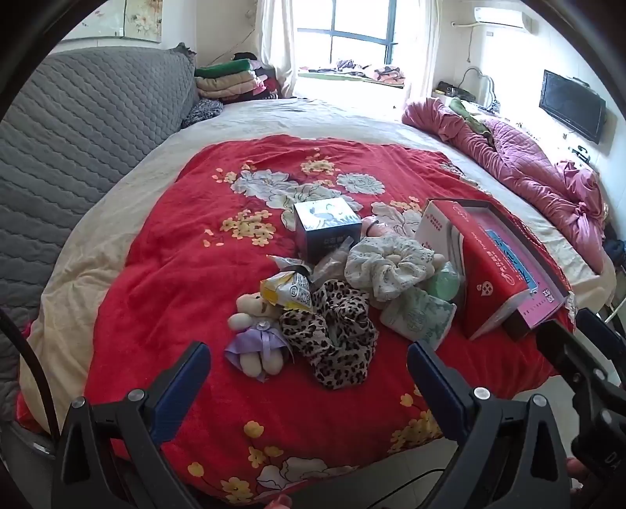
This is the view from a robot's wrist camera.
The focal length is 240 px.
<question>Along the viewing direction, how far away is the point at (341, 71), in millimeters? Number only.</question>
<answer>2269</answer>
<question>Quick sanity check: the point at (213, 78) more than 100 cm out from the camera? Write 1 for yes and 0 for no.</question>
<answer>1</answer>
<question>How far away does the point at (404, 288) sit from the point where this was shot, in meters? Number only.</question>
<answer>0.205</answer>
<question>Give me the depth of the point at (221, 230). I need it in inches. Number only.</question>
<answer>14.5</answer>
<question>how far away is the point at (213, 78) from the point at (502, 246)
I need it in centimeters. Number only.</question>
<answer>201.9</answer>
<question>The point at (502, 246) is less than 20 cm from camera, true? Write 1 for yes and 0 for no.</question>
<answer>0</answer>
